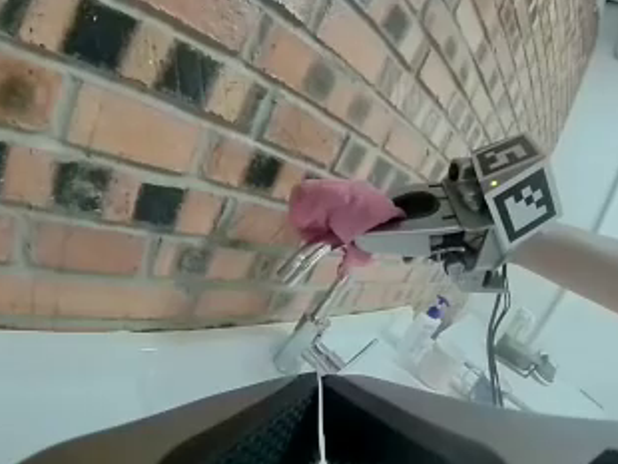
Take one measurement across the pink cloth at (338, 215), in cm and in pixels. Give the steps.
Real span: about 7.9 cm
Edge pixels: (316, 242), (366, 183)
Span in pixels = sqrt((366 - 316)^2 + (242 - 183)^2) = 77 px
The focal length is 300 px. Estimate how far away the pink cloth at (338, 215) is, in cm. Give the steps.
Distance = focal length * real span / span in pixels = 300 * 7.9 / 77 = 30.8 cm
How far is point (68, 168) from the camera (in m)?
0.20
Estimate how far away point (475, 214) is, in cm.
25.3
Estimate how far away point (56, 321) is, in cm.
24.0
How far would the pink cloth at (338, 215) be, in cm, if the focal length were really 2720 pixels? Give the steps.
Distance = focal length * real span / span in pixels = 2720 * 7.9 / 77 = 279.1 cm
